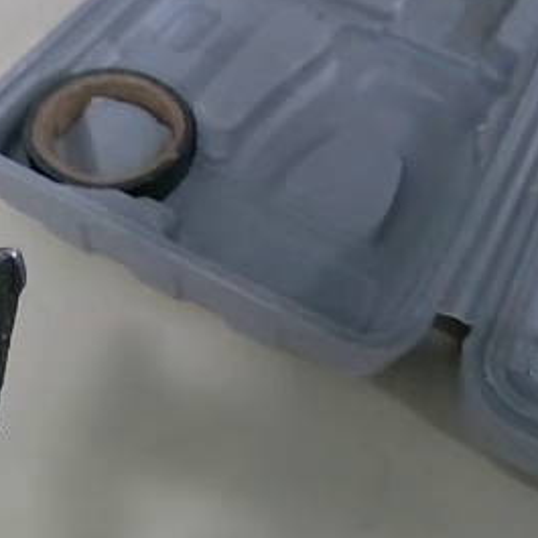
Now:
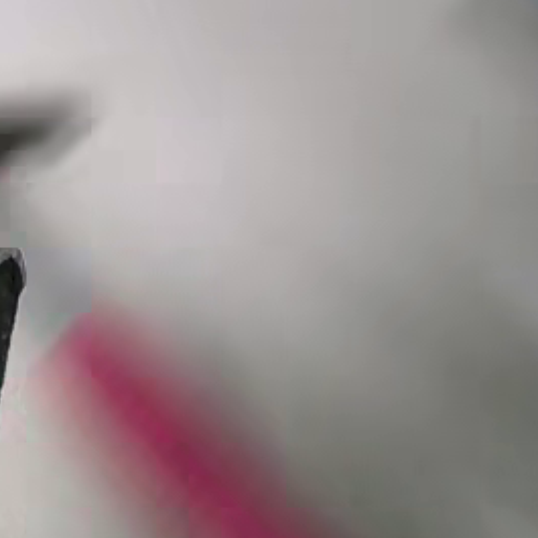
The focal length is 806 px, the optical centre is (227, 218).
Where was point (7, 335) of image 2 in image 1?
on the gripper
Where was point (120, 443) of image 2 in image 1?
out of view
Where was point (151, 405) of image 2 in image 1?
out of view
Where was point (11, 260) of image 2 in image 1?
on the gripper
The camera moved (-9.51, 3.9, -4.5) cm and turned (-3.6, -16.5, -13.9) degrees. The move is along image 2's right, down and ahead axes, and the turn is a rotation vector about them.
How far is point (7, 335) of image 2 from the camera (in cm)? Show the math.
In image 1: it moves with the camera, so can't triangulate
Estimated depth ≈ 10.0 cm
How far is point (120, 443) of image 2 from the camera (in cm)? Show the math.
In image 1: out of view, so can't triangulate
Estimated depth ≈ 17.4 cm
